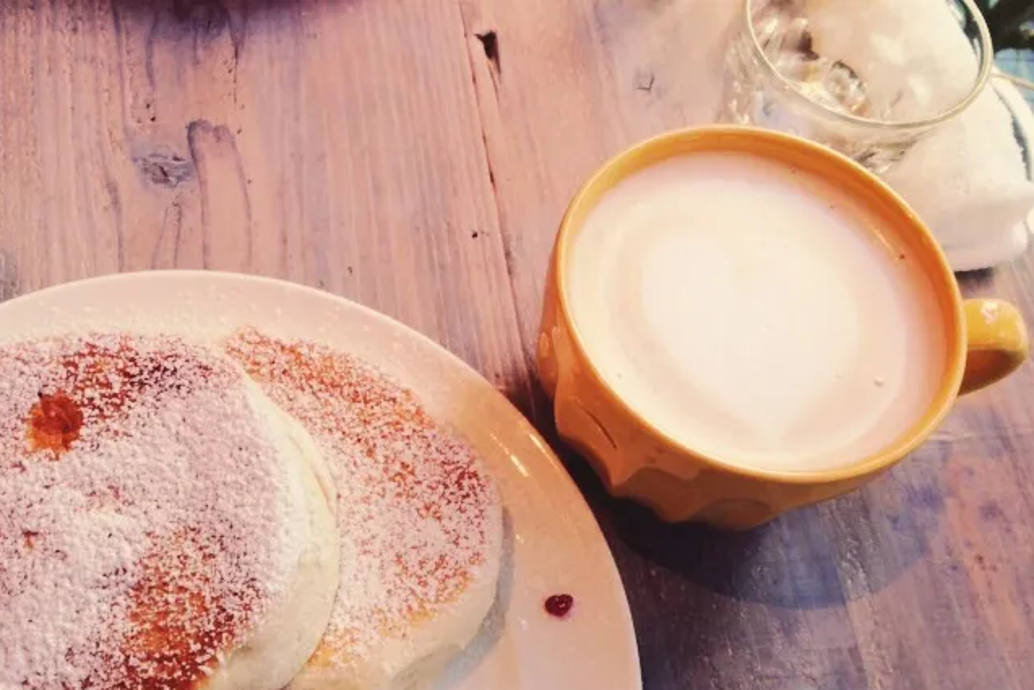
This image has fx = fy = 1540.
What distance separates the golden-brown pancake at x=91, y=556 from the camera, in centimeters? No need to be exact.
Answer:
Roughly 38 cm
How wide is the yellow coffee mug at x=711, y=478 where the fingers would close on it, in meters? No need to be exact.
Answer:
Roughly 0.10 m
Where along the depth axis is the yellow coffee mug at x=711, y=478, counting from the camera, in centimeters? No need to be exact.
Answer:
Roughly 39 cm
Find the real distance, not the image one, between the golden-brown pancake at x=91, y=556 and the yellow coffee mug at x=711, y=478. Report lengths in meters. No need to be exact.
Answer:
Roughly 0.16 m
